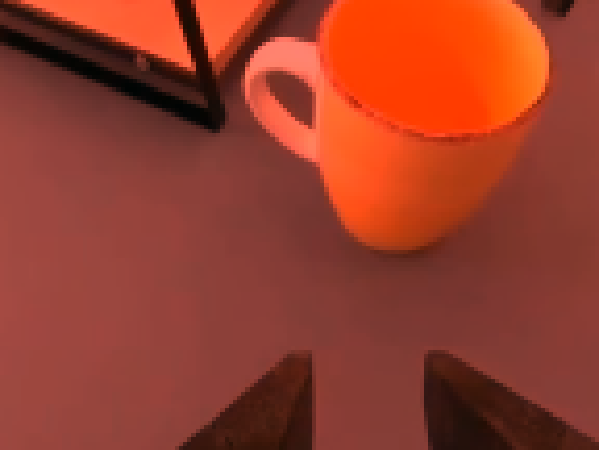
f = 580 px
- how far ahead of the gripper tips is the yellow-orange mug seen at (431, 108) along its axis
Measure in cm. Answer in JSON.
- {"answer_cm": 16.0}
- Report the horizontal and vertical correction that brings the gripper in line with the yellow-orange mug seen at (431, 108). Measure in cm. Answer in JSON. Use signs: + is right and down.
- {"right_cm": 3.7, "down_cm": -3.8}
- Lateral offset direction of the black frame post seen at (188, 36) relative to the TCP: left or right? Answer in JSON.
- {"answer": "left"}
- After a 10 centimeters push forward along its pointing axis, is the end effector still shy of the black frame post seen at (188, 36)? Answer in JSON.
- {"answer": true}
